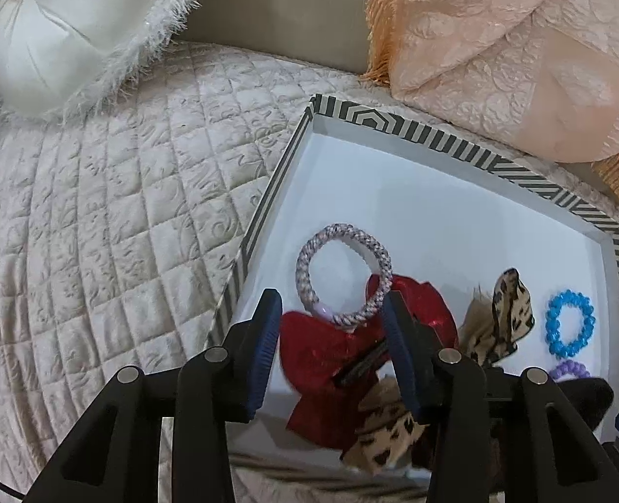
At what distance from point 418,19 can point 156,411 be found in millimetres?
302

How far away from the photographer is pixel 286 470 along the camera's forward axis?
5.01 inches

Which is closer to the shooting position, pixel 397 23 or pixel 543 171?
pixel 397 23

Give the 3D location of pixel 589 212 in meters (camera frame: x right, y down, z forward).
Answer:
(0.259, -0.030, 0.190)

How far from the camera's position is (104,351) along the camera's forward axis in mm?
151

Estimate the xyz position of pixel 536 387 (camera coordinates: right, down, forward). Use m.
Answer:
(0.059, 0.038, 0.058)

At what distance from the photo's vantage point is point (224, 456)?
5.1 cm

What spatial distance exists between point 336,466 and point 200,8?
0.454 meters

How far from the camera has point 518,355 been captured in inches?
6.46

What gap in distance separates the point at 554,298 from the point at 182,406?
24.7 cm

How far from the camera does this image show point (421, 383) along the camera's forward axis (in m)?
0.070

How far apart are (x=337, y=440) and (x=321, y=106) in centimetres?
21.2

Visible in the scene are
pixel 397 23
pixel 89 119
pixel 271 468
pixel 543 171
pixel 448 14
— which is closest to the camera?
pixel 271 468

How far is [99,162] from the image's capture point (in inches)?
7.99

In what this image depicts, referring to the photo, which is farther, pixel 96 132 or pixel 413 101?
pixel 413 101

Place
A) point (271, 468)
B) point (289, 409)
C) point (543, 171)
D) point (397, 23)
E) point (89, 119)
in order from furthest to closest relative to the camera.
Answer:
point (543, 171)
point (89, 119)
point (397, 23)
point (289, 409)
point (271, 468)

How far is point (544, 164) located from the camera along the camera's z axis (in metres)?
0.250

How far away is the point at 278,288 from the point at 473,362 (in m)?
0.121

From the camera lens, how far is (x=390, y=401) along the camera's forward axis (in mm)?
119

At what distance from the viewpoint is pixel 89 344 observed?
151mm

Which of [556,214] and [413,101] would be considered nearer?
[556,214]

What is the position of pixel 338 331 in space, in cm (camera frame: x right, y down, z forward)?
(1.5, 4.1, 15.2)

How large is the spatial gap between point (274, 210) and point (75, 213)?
163mm
